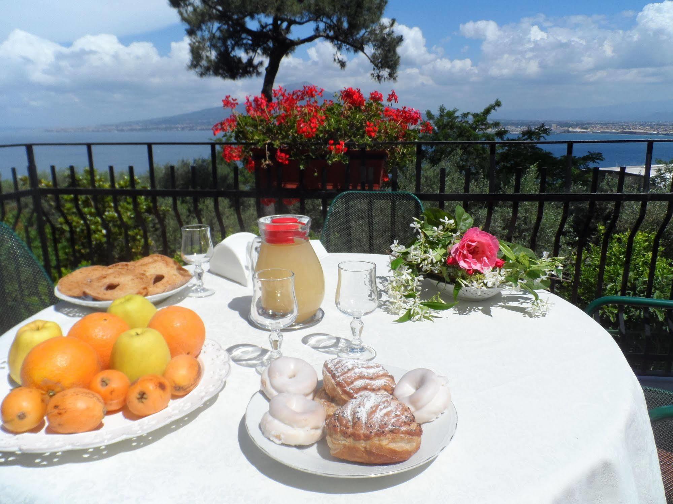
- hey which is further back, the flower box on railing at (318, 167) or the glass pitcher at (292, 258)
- the flower box on railing
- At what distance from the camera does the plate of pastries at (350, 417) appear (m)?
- about 0.608 meters
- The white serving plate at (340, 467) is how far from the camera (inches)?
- about 23.6 inches
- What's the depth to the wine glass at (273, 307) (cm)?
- about 78.3 centimeters
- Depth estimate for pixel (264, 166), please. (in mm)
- about 2294 millimeters
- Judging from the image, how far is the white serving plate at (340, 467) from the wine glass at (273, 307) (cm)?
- about 25.6 centimeters
